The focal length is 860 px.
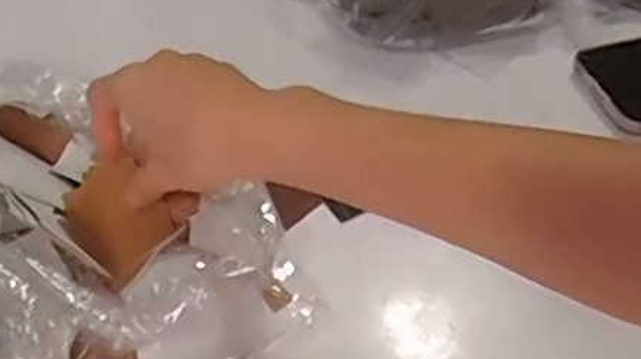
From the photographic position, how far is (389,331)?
48.0 cm

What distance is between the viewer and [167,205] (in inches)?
18.23

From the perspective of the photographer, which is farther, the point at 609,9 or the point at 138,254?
the point at 609,9

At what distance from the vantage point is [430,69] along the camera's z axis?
61.1cm

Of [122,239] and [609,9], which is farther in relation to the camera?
[609,9]

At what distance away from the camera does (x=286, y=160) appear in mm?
367

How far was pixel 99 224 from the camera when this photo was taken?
47.2cm

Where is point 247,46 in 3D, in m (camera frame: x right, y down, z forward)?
(-0.056, -0.102, 0.647)

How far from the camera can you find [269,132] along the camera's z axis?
14.32 inches

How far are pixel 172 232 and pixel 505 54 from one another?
0.288 m

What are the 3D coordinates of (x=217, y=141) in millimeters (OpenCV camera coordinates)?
(-46, -17, 379)

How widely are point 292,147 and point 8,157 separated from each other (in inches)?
8.19

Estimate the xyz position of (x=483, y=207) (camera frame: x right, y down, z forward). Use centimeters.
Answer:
(6.0, 1.0, 32.9)

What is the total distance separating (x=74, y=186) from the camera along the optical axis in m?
0.498

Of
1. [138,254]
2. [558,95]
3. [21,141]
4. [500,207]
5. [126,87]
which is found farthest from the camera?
[558,95]

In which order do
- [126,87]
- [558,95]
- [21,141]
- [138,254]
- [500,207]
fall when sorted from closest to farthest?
1. [500,207]
2. [126,87]
3. [138,254]
4. [21,141]
5. [558,95]

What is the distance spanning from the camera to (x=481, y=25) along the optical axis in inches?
24.48

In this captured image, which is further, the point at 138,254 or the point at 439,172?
the point at 138,254

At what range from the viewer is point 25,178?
1.570 feet

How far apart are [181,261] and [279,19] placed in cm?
26.7

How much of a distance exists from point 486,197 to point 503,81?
0.301 metres

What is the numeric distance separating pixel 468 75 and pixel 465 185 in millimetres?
298

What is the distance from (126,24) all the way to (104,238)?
0.242 m
